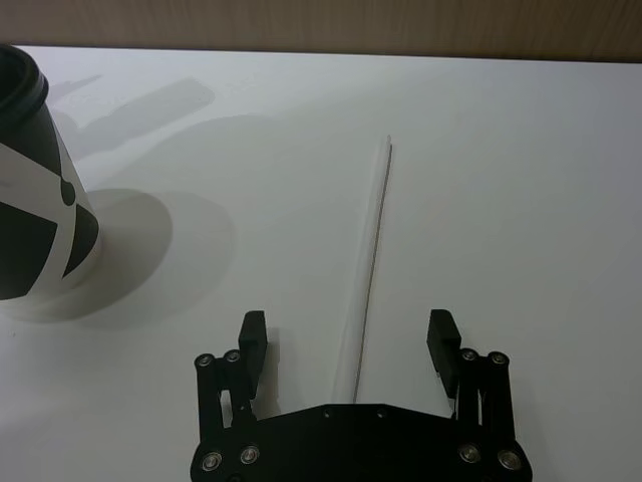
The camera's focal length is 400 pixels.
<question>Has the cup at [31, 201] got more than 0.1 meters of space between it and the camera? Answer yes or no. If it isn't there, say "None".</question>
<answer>yes</answer>
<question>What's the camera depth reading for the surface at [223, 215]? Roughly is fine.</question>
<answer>0.24 meters</answer>
